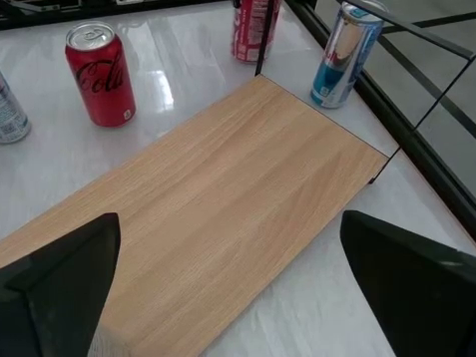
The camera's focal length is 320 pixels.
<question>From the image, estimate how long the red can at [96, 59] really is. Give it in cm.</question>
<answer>12.8cm</answer>
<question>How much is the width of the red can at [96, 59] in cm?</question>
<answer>6.1cm</answer>
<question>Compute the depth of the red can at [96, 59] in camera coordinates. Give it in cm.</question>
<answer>35.6cm</answer>
